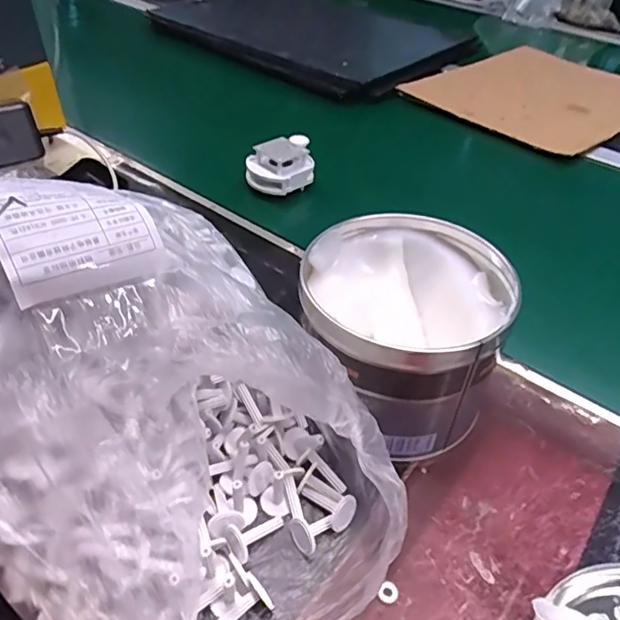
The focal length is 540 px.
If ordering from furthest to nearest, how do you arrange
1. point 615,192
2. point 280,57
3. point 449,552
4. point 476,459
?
point 280,57
point 615,192
point 476,459
point 449,552

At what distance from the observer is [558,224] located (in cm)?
74.7

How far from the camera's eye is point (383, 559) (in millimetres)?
255

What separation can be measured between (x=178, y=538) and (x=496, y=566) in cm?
17.2

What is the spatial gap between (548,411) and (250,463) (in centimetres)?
20.7

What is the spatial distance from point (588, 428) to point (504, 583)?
131 millimetres

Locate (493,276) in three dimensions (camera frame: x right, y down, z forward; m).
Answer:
(0.120, -0.022, 0.353)

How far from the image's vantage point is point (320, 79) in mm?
815

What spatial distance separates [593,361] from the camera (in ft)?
2.84

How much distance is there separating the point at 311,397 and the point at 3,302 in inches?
6.30

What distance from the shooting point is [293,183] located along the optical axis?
1.820 ft

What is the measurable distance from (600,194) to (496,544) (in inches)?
22.37

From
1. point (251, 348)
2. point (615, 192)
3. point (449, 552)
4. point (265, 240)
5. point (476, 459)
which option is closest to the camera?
point (251, 348)

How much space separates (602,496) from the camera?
328 mm

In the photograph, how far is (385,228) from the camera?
0.37 metres

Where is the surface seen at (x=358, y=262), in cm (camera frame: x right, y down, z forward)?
(3.3, -3.2, 36.8)

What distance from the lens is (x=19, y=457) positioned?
273 mm

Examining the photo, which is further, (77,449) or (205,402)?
(205,402)

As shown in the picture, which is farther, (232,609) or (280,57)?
(280,57)

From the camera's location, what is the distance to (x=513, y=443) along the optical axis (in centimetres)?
35.3

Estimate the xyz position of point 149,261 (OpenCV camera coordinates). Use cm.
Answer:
(-8.3, -2.5, 27.8)

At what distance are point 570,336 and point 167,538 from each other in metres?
0.76

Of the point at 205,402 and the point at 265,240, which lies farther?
the point at 265,240
